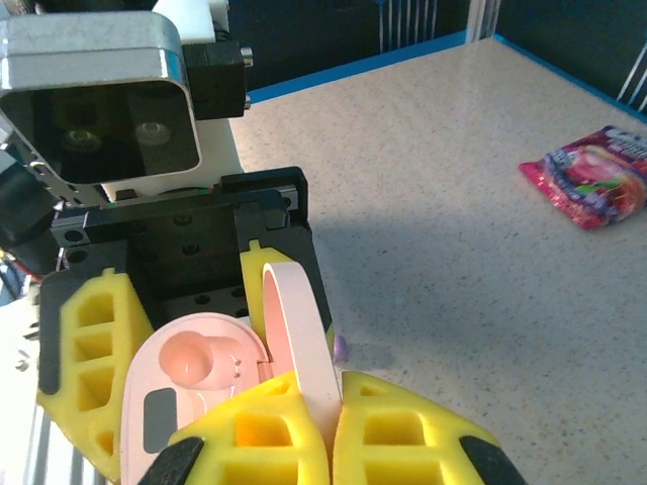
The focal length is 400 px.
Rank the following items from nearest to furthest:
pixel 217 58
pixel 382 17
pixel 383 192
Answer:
pixel 217 58
pixel 383 192
pixel 382 17

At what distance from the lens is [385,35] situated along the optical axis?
0.745 m

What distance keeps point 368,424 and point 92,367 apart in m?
0.087

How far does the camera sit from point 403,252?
42.7 centimetres

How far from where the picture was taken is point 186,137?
0.112m

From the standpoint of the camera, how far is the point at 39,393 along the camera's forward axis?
0.358 feet

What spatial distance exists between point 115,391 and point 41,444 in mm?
313

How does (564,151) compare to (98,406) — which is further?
(564,151)

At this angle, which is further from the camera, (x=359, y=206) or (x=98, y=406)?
(x=359, y=206)

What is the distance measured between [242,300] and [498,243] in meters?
0.334

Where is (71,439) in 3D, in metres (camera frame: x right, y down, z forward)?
(-0.069, 0.052, 0.107)

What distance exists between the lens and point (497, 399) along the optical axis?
31.6 cm

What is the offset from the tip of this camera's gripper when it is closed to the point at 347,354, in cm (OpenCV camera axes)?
(1.9, 6.2, 26.1)

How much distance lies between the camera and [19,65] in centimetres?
8.7

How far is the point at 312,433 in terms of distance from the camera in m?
0.064

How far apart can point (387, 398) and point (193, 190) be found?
11.3 cm

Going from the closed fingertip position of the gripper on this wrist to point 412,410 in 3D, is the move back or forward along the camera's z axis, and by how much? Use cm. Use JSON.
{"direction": "back", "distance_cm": 2.2}

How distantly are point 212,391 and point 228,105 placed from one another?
8.4cm

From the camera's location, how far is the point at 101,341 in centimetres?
11.9

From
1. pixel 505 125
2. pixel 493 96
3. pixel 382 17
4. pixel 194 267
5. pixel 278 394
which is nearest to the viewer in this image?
pixel 278 394

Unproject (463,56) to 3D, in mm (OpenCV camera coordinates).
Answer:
(248, -341, 703)

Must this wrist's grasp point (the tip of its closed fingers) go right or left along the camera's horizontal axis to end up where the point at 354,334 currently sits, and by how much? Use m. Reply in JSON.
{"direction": "right", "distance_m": 0.026}

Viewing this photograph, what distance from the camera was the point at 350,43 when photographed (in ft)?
2.408

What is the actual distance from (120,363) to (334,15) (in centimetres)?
72.5

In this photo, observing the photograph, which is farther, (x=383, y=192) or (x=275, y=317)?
(x=383, y=192)

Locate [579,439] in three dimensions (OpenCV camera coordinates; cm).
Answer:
(18.9, 14.3, 29.1)

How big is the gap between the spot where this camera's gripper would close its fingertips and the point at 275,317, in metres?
0.031
